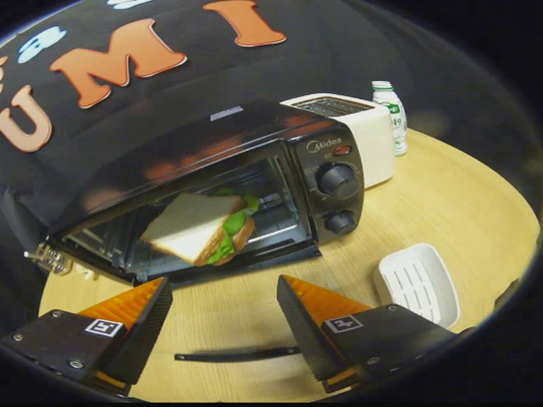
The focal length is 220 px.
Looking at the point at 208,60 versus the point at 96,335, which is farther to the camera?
the point at 208,60

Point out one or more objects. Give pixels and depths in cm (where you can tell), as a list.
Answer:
- small white bottle (397, 114): 33.0 cm
- light wood bench (462, 209)

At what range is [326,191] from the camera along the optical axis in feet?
0.670

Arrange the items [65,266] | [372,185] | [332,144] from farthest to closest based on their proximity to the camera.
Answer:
1. [65,266]
2. [372,185]
3. [332,144]

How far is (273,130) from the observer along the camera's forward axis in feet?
0.637

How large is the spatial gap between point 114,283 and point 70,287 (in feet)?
0.786

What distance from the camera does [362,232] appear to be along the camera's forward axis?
0.953 ft

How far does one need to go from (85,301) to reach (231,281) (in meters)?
0.403

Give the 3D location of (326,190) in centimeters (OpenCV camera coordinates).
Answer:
(5.1, -1.3, 20.3)

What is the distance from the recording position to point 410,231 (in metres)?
0.265

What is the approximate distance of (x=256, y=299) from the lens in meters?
0.256

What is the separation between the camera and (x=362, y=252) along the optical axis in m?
0.267

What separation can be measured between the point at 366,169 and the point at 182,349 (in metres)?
0.385

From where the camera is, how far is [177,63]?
483 mm

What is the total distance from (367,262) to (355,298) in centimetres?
5.5

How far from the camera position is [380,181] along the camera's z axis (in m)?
0.340

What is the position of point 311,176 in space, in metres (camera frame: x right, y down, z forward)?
(0.036, -0.027, 0.194)

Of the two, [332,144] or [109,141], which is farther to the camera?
[109,141]
